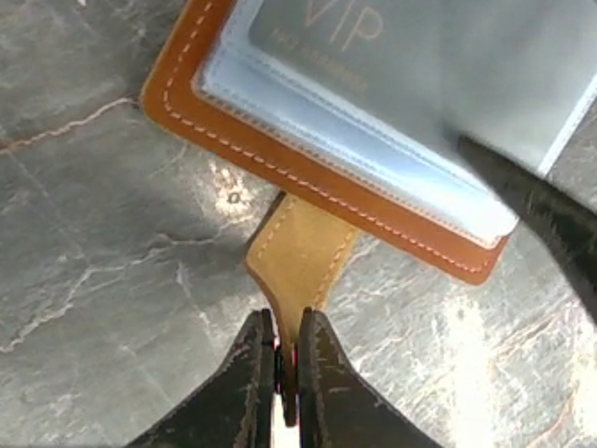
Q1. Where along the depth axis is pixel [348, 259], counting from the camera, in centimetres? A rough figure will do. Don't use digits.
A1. seventeen centimetres

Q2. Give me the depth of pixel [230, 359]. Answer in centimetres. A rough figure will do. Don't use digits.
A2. eleven centimetres

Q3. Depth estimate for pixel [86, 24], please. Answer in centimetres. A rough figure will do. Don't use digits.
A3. thirteen centimetres

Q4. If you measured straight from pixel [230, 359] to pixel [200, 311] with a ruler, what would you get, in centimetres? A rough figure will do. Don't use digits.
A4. five centimetres

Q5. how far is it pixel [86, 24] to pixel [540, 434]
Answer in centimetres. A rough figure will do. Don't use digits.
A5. nineteen centimetres

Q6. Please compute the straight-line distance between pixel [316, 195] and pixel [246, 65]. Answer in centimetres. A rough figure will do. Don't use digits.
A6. three centimetres

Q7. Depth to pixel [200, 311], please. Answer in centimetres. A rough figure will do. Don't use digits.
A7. sixteen centimetres

